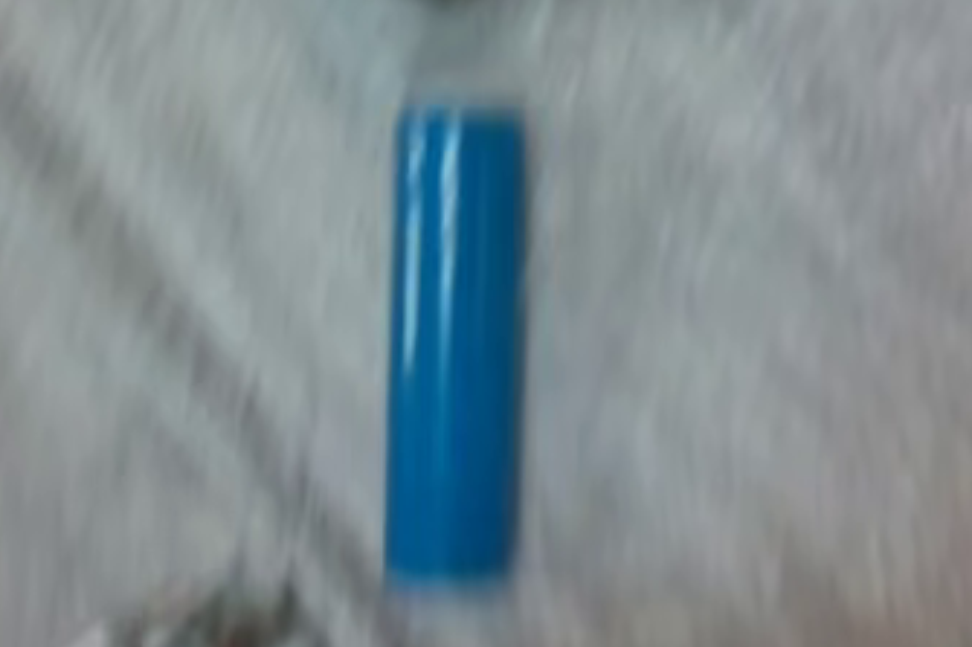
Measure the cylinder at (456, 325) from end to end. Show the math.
Real size ~ 6.6 cm
Endpoints: (449, 585), (463, 106)
Size in pixels = sqrt((463 - 449)**2 + (585 - 106)**2) = 479 px
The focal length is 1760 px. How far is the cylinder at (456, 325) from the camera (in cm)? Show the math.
Distance = focal length * real size / size in pixels = 1760 * 6.6 / 479 = 24.3 cm
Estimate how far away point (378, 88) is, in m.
0.261
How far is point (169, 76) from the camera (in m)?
0.276
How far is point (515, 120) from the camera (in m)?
0.245
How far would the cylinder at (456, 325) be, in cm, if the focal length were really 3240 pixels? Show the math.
Distance = focal length * real size / size in pixels = 3240 * 6.6 / 479 = 44.6 cm
